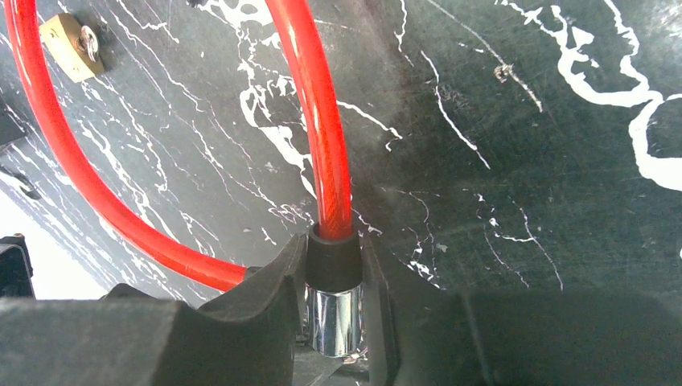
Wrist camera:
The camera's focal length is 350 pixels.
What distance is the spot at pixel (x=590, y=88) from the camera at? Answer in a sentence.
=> The distance between the camera and the spot at pixel (x=590, y=88) comes out to 11.1 cm.
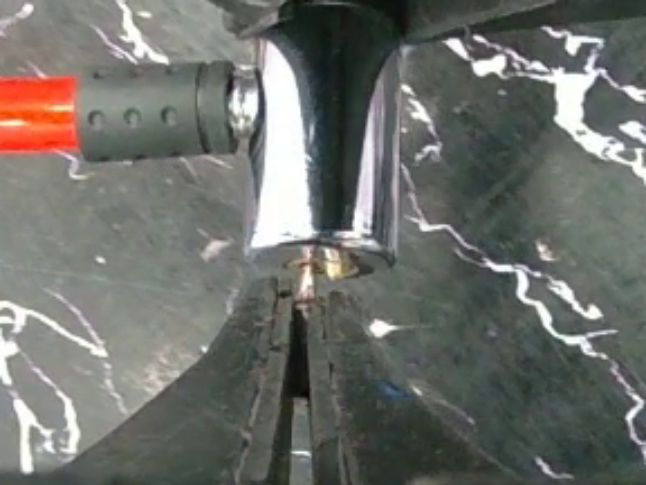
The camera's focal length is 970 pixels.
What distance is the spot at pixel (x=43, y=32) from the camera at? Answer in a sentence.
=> The distance between the camera and the spot at pixel (x=43, y=32) comes out to 27.2 cm.
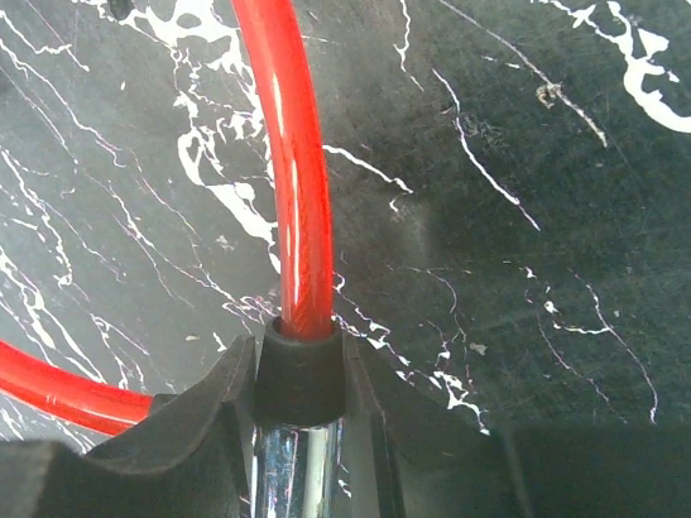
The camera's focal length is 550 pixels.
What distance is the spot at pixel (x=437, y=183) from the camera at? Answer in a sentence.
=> The distance between the camera and the spot at pixel (x=437, y=183) comes out to 16.7 cm.
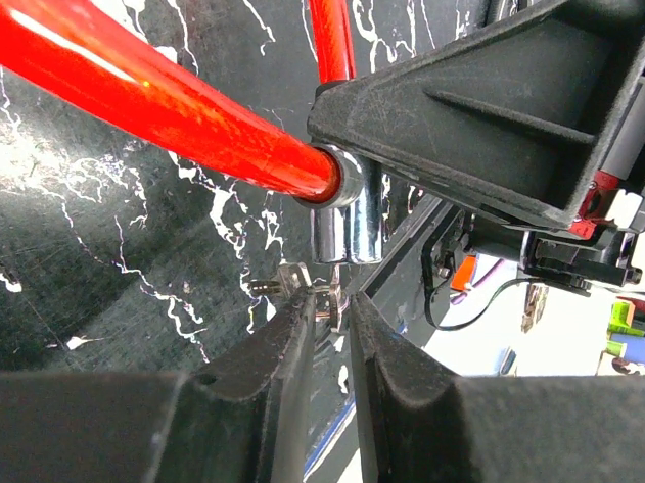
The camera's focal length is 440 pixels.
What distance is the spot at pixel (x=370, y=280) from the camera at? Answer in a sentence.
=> The distance between the camera and the spot at pixel (x=370, y=280) comes out to 31.8 cm.
